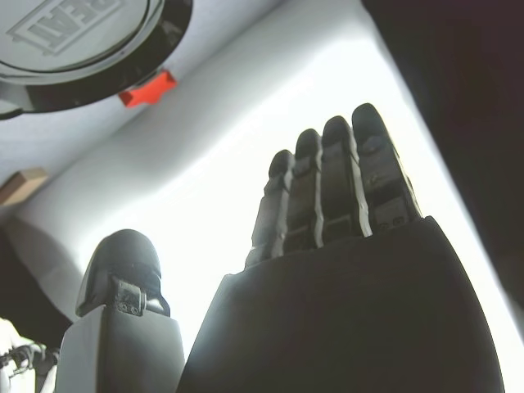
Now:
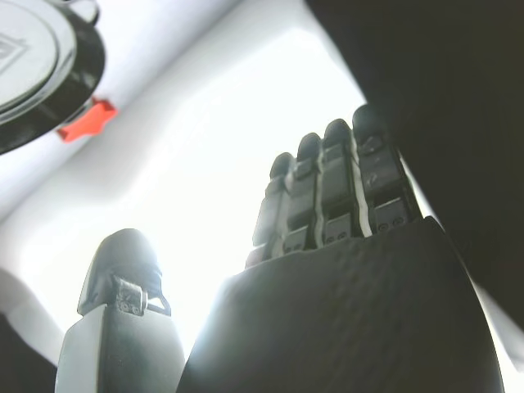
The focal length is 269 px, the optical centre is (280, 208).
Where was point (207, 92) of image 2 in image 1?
[259, 73]
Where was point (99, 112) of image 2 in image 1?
[162, 81]
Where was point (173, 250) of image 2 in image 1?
[209, 225]
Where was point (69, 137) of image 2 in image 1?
[131, 103]
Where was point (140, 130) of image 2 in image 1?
[191, 105]
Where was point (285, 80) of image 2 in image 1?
[335, 67]
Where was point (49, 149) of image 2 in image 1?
[110, 112]
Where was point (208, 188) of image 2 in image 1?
[249, 167]
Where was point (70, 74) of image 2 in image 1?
[151, 36]
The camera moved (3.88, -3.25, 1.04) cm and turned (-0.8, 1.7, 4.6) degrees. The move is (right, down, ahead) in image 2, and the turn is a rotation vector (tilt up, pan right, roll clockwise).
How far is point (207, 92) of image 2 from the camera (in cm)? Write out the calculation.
In image 1: (259, 73)
Lens distortion: small
Without the rotation = (259, 73) rotated by (0.8, -1.7, -4.6) degrees = (240, 70)
Disparity in x = 240 - 207 = 33 px
Pixels from centre = 240 - 280 = -40 px
Depth = (focal length × move right - pixels from centre × move ahead) / disparity = (269 × 3.88 - (-40) × 1.04) / 33 = (1043.72 - (-41.6)) / 33 = 1085.32 / 33 = 32.9 cm
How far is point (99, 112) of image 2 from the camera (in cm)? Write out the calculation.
In image 1: (162, 81)
Lens distortion: small
Without the rotation = (162, 81) rotated by (0.8, -1.7, -4.6) degrees = (141, 85)
Disparity in x = 141 - 99 = 42 px
Pixels from centre = 141 - 280 = -139 px
Depth = (focal length × move right - pixels from centre × move ahead) / disparity = (269 × 3.88 - (-139) × 1.04) / 42 = (1043.72 - (-144.56)) / 42 = 1188.28 / 42 = 28.3 cm
